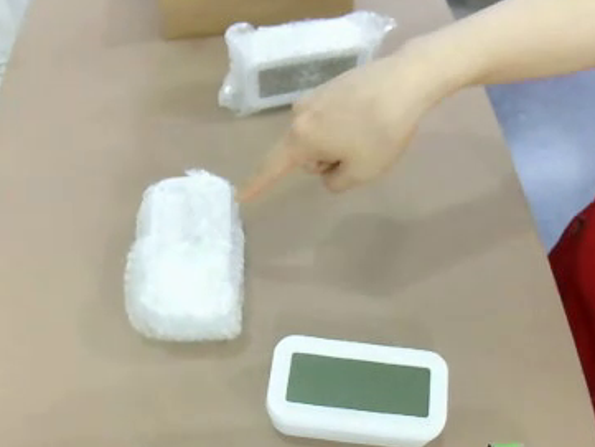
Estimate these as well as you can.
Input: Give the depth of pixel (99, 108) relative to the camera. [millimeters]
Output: I'd estimate 670 millimeters.
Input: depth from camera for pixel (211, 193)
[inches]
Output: Somewhere near 20.7 inches.
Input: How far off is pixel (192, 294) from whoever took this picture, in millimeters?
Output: Around 461 millimeters.
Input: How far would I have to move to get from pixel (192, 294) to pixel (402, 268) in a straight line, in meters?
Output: Roughly 0.201 meters.
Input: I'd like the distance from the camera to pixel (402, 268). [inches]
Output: About 21.6 inches.
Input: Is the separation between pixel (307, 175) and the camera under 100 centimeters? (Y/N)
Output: Y
